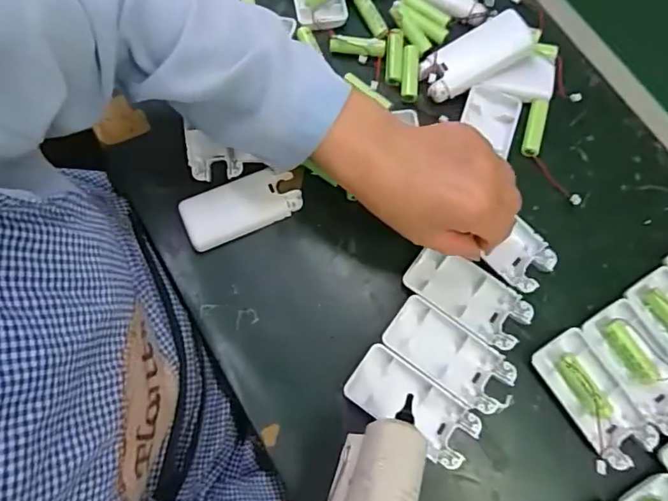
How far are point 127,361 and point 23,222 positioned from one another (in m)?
0.101

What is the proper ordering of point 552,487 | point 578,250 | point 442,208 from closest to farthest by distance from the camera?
1. point 442,208
2. point 552,487
3. point 578,250

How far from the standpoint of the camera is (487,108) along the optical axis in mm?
433

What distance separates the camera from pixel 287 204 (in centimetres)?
40.4

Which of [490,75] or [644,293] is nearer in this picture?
[644,293]

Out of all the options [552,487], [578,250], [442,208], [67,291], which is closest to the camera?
[67,291]

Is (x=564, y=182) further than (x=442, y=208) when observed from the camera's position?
Yes

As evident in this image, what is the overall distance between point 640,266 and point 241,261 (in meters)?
0.319

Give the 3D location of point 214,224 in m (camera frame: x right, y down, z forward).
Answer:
(-0.095, -0.020, 0.398)

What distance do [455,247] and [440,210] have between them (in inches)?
2.01

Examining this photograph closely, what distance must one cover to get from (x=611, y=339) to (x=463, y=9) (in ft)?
1.021

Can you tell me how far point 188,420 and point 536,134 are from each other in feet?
1.195

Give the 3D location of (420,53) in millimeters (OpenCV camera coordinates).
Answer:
(77, -175, 447)

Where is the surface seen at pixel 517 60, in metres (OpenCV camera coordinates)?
(0.156, -0.162, 0.429)

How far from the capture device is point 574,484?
35.6cm

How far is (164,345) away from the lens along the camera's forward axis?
1.252ft

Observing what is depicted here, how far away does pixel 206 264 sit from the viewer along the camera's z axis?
0.402 metres

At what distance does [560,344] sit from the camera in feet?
1.232

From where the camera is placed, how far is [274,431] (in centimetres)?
36.7

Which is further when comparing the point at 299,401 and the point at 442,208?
the point at 299,401

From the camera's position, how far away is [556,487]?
1.169ft

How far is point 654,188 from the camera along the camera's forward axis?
422mm

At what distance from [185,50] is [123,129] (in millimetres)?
145
